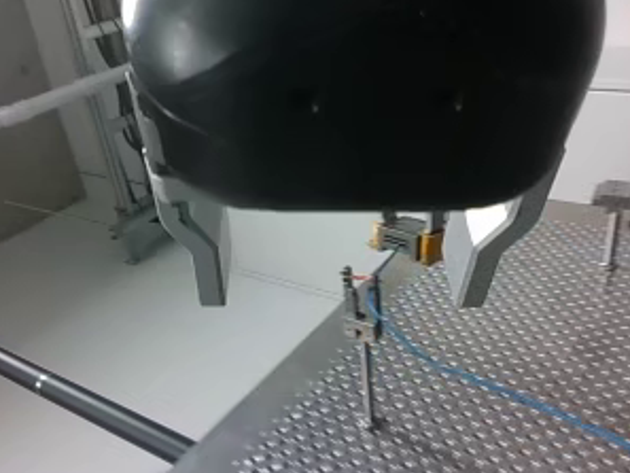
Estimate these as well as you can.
whether the clip at [355, 325] is farther from the viewer than the surface at [94, 73]
True or false? False.
Give me the difference in range between the surface at [164, 395] and the post at [370, 374], the first being farther. (Unit: meters) 1.14m.
Compute the depth of the surface at [586, 143] in camera coordinates. (Unit: meters) 1.30m.
What depth would a depth sensor at the camera report for the surface at [51, 166] (meters)? 2.81m.
Which sits closer to the camera, the surface at [406, 370] or the surface at [113, 113], in this frame? The surface at [406, 370].
Let me know the depth of the surface at [253, 342]. (Unit: meters) 1.87m.
Please determine how far apart the post at [370, 374] and the surface at [113, 113] are. (Unit: meters) 1.90m.
